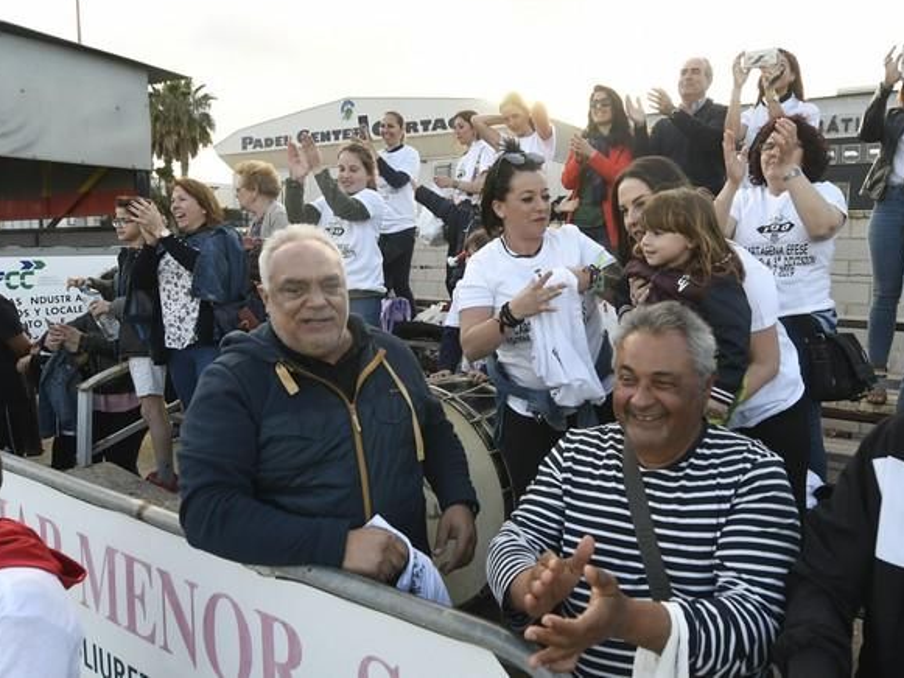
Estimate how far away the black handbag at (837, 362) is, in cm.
308.6
